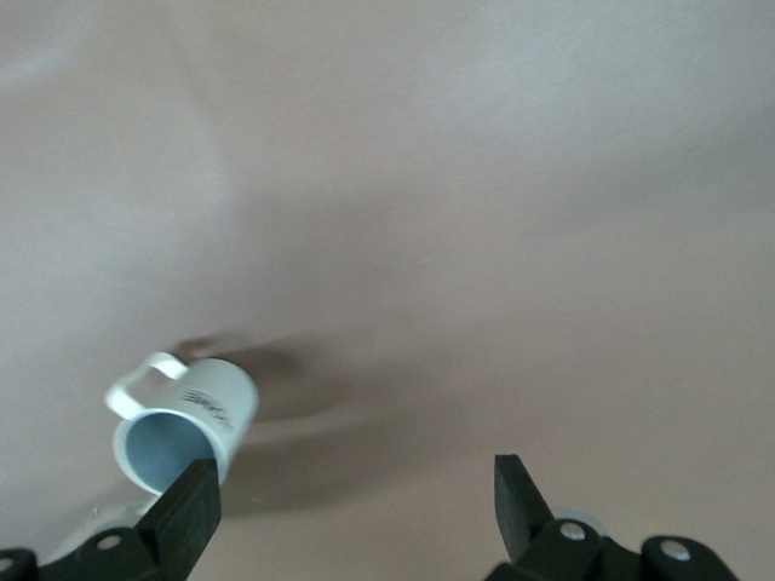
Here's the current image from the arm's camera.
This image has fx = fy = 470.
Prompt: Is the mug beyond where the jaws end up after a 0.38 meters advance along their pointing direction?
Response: No

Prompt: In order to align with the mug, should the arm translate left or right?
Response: Left

